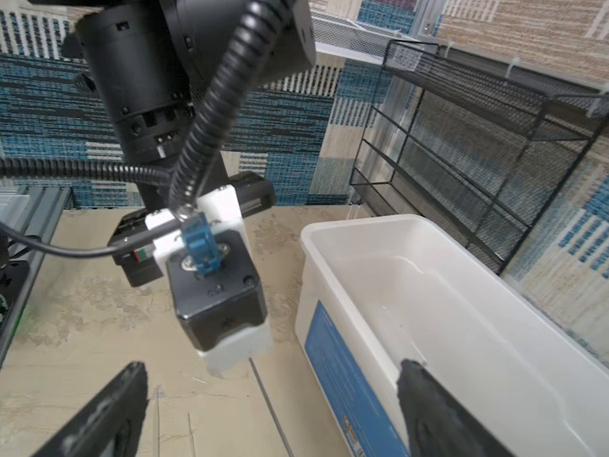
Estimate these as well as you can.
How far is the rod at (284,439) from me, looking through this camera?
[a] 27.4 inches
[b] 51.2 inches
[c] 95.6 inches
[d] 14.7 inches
d
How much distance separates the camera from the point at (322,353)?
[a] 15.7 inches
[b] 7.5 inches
a
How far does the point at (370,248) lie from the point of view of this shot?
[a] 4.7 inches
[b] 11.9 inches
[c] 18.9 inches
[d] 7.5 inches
c
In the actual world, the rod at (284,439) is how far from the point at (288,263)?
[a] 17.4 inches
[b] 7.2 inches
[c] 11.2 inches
c
